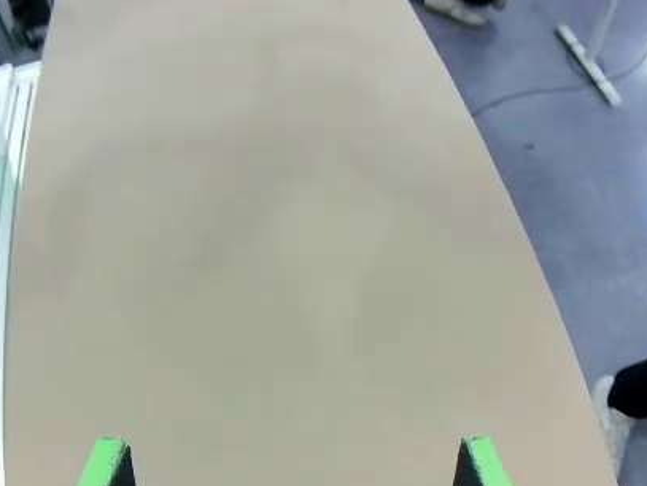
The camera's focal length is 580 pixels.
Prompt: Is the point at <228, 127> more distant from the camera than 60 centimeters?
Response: yes

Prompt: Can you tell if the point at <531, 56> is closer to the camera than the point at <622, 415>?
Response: no

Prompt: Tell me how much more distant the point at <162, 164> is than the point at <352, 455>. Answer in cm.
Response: 18.8 centimeters

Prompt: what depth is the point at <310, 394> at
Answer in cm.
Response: 53.8 centimeters

